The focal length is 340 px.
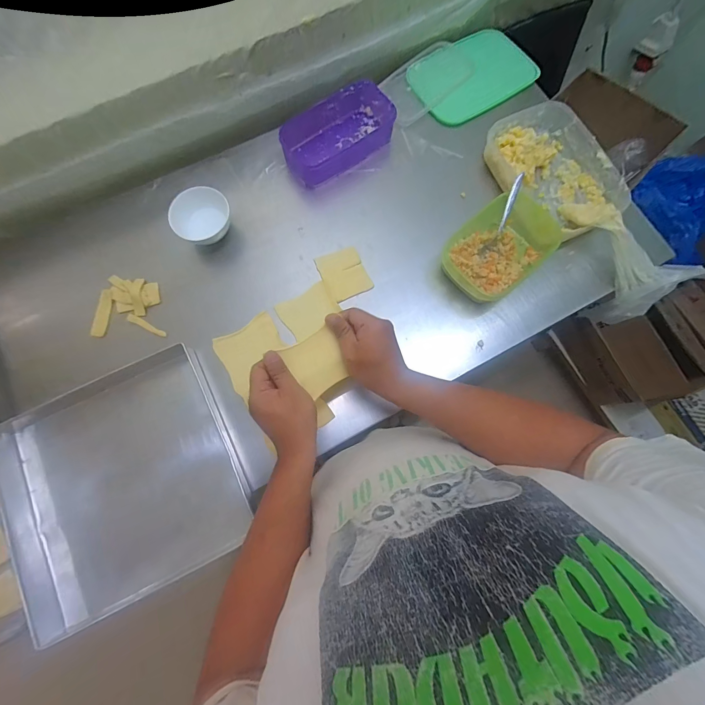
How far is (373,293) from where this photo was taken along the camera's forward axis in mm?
597

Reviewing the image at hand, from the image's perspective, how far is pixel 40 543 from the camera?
496 mm

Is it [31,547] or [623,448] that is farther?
[31,547]

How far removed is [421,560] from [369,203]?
0.581 m

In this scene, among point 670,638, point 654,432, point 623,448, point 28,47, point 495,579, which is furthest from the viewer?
point 654,432

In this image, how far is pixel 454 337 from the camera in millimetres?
587

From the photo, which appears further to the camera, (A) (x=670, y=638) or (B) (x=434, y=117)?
(B) (x=434, y=117)

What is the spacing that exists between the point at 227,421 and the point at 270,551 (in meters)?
0.239

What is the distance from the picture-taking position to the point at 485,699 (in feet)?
0.519

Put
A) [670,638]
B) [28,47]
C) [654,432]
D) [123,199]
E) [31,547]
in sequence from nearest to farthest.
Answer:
[670,638] < [28,47] < [31,547] < [123,199] < [654,432]

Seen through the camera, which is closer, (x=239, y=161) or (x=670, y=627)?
(x=670, y=627)

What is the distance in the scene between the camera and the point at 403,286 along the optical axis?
1.965 feet

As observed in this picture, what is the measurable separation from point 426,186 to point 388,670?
2.241 feet

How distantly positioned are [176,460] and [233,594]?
0.243 meters

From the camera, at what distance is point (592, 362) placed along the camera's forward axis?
1.268 m

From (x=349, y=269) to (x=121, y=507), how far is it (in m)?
0.524

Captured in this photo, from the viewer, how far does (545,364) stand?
1.560 meters

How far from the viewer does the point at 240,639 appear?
333mm

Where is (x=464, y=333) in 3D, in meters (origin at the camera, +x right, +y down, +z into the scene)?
(0.195, -0.034, 0.586)

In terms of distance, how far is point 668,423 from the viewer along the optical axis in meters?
1.321

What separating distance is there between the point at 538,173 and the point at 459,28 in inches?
14.51

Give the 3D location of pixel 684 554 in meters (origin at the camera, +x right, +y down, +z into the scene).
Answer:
(0.176, 0.107, 0.179)

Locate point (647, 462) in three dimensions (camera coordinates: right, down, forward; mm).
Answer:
(251, 93, 286)
